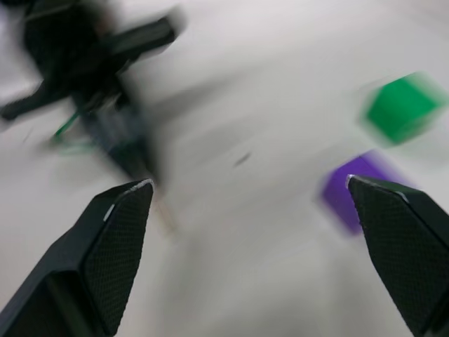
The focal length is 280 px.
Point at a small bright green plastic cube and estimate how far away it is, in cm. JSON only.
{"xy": [405, 104], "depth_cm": 16.3}
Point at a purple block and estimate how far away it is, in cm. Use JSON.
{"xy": [368, 165], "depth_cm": 13.9}
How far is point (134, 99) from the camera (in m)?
0.163
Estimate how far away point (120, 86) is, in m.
0.162
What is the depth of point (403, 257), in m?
0.071
